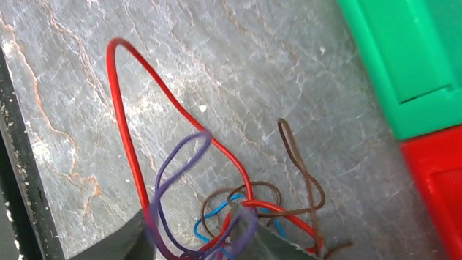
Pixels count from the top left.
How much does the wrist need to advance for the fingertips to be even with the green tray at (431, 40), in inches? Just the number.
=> 1.4
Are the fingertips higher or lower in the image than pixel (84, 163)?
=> lower
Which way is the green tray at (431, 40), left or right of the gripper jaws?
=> right
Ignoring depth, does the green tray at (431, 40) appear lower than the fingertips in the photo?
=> no
